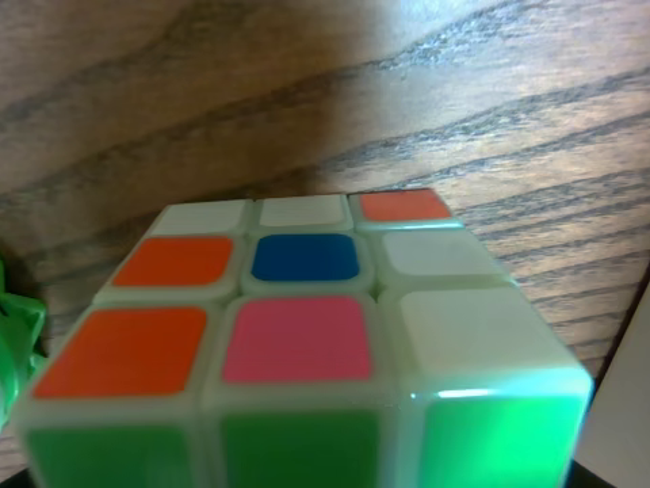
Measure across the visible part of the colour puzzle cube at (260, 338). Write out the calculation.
Physical size ~ 5.4 cm
Edge pixels: (67, 338), (557, 338)
Apparent size = 557 - 67 = 490 px
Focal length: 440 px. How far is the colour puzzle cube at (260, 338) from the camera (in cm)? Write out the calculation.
Depth = focal length * physical size / apparent size = 440 * 5.4 / 490 = 4.8 cm
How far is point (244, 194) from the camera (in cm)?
9.0
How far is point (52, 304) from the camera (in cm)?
10.0
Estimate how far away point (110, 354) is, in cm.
4.7
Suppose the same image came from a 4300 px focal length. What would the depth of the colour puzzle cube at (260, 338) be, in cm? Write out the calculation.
Depth = focal length * physical size / apparent size = 4300 * 5.4 / 490 = 47.4 cm
